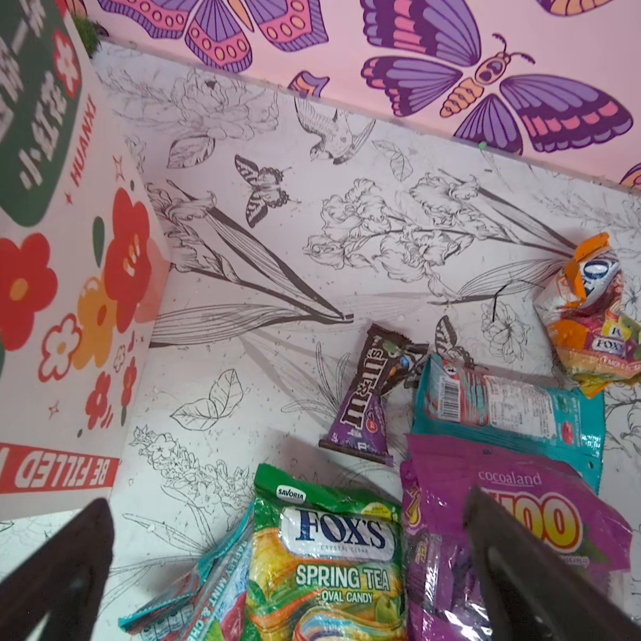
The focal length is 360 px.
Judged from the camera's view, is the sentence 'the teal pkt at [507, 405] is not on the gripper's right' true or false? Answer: false
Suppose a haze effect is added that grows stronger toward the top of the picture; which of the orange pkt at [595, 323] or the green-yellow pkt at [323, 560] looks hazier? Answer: the orange pkt
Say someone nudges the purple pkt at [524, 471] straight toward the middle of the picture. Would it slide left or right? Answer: left
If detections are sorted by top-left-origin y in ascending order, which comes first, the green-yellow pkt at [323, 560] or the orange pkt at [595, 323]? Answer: the orange pkt
